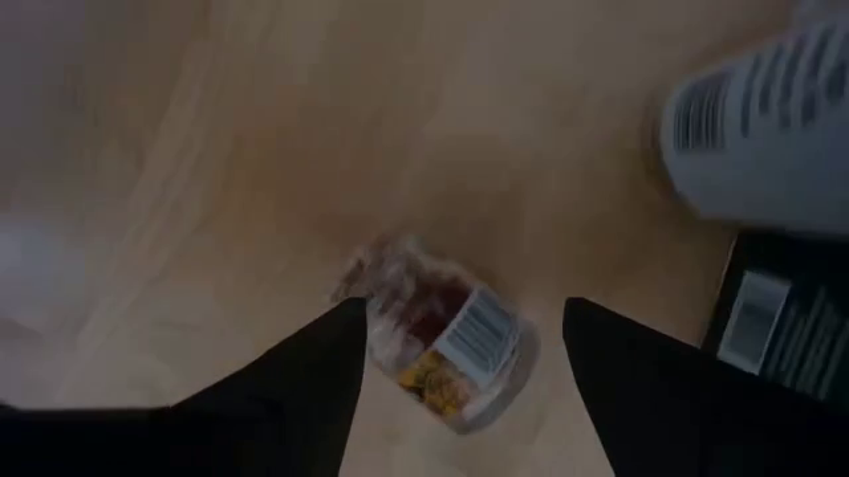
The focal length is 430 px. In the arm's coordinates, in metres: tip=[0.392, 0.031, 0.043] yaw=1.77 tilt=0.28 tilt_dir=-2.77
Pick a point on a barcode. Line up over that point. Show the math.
Barcode: at (703, 117)
Spot straight below the gripper: (465, 303)
Error right in the picture ≈ 0.060 m
Error up in the picture ≈ 0.051 m
Picture right, in the arm's axes = (cos(yaw), sin(yaw)) = (cos(1.77), sin(1.77)) = (-0.198, 0.980)
Picture up, in the arm's axes = (-sin(yaw), cos(yaw)) = (-0.980, -0.198)
Move = error right · picture right + error up · picture up = 0.060 · (-0.198, 0.980) + 0.051 · (-0.980, -0.198) = (-0.062, 0.049) m
Goal = tip + move = (0.392, 0.031) + (-0.062, 0.049) = (0.330, 0.080) m
Length of the move = √((-0.062)² + 0.049²) = 0.079 m
Lined up already (within 0.02 m)? 0.079 ≥ 0.02, so no
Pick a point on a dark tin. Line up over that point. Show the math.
Dark tin: at (784, 318)
Spot straight below the gripper: (465, 303)
Error right in the picture ≈ 0.086 m
Error up in the picture ≈ -0.002 m
Picture right, in the arm's axes = (cos(yaw), sin(yaw)) = (cos(1.77), sin(1.77)) = (-0.198, 0.980)
Picture up, in the arm's axes = (-sin(yaw), cos(yaw)) = (-0.980, -0.198)
Move = error right · picture right + error up · picture up = 0.086 · (-0.198, 0.980) + (-0.002) · (-0.980, -0.198) = (-0.015, 0.085) m
Goal = tip + move = (0.392, 0.031) + (-0.015, 0.085) = (0.377, 0.116) m
Length of the move = √((-0.015)² + 0.085²) = 0.086 m
Lined up already (within 0.02 m)? 0.086 ≥ 0.02, so no
